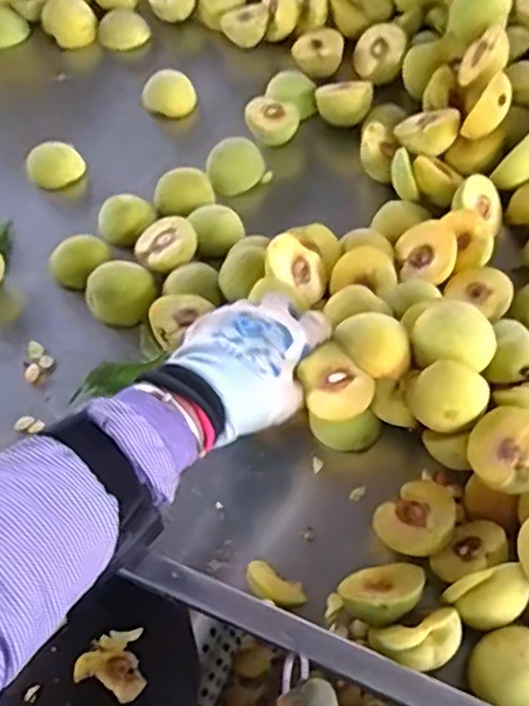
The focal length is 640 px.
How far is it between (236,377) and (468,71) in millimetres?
446

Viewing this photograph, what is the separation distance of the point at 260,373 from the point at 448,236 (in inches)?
9.86

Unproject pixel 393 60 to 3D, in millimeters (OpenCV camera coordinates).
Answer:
(141, -298, 738)

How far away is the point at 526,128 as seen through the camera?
2.075 ft

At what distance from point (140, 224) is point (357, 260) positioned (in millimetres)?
211

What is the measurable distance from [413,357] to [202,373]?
158mm

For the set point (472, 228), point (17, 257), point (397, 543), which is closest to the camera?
point (397, 543)

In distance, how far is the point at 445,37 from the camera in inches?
28.23

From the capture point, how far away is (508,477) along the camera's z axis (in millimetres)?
402

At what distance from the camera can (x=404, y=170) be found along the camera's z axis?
2.079 feet

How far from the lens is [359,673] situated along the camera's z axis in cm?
35.6

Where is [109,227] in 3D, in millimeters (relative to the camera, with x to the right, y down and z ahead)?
(-136, -106, 642)

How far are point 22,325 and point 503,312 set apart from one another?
41.6 cm

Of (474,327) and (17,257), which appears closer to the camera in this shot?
(474,327)

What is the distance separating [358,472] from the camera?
0.531 meters

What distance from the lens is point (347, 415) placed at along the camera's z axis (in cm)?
47.7

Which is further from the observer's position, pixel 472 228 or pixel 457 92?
pixel 457 92

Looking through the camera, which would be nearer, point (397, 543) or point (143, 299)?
point (397, 543)

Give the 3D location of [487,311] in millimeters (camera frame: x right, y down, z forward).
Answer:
(190, -32, 541)

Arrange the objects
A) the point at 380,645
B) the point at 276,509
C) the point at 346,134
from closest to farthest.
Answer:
1. the point at 380,645
2. the point at 276,509
3. the point at 346,134

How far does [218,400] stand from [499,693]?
0.248m

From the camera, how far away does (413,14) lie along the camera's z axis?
2.520 ft

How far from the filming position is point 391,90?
2.531 feet
